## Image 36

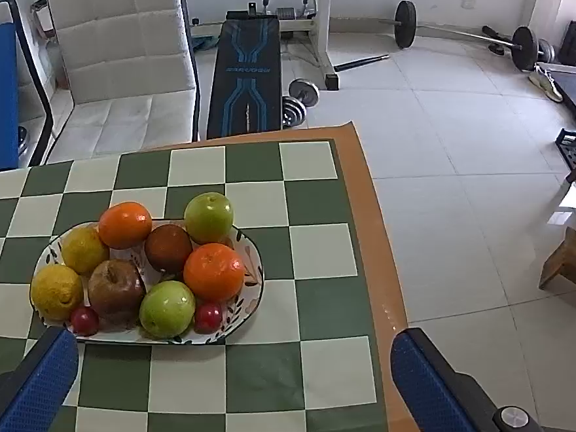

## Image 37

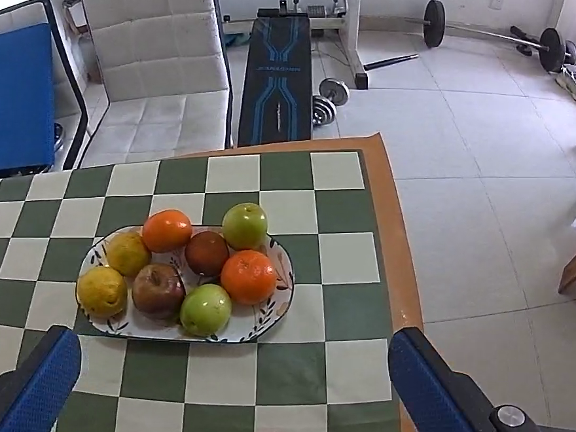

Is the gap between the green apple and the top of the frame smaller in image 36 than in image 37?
no
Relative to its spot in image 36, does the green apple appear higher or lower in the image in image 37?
higher
